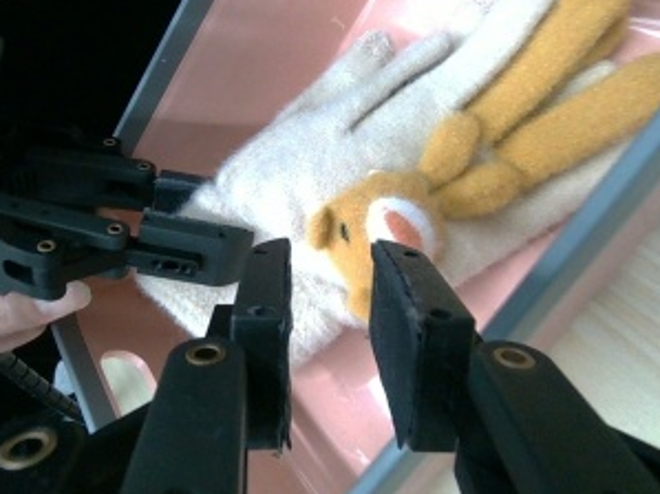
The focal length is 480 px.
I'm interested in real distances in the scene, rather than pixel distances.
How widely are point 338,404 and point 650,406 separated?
115mm

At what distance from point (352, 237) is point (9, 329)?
133 millimetres

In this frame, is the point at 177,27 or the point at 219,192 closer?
the point at 219,192

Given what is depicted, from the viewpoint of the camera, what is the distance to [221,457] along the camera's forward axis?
5.0 cm

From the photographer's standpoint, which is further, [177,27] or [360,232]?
[177,27]

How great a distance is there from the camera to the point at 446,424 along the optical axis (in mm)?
78

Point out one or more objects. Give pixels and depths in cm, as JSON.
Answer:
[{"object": "glove", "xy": [369, 144], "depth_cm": 17.3}]

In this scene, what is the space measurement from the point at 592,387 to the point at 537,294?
0.297 feet

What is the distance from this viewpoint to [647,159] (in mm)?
94

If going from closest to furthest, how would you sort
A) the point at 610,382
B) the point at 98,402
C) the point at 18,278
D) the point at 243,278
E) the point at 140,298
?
the point at 243,278 → the point at 18,278 → the point at 610,382 → the point at 98,402 → the point at 140,298

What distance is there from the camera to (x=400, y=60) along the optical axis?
0.190 m

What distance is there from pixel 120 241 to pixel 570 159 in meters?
0.152

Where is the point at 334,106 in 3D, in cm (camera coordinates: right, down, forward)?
(0.1, -5.3, 18.1)

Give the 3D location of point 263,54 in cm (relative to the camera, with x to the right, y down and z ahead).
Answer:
(-3.4, -9.9, 24.2)

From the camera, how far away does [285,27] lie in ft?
0.791

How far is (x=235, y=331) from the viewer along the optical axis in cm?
7.2

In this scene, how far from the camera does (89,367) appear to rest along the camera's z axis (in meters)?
0.212

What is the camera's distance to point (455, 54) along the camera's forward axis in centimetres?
18.6
